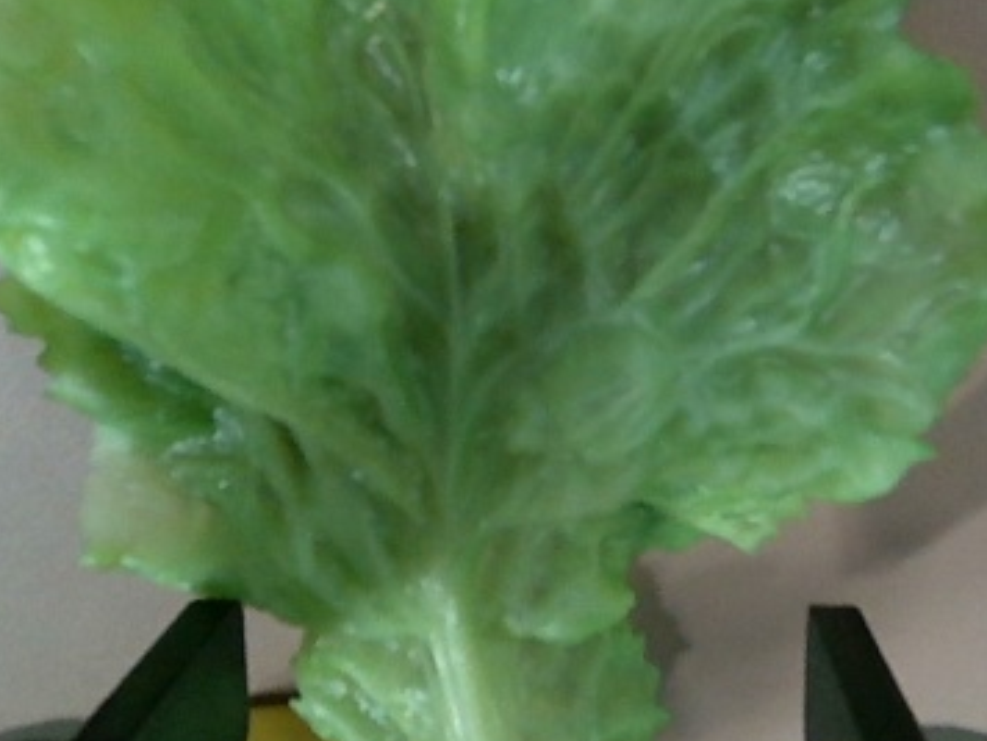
Q: What up/down adjustment of the end effector, in its own frame, centers it on the lettuce leaf in inches? Round it.
A: up 2
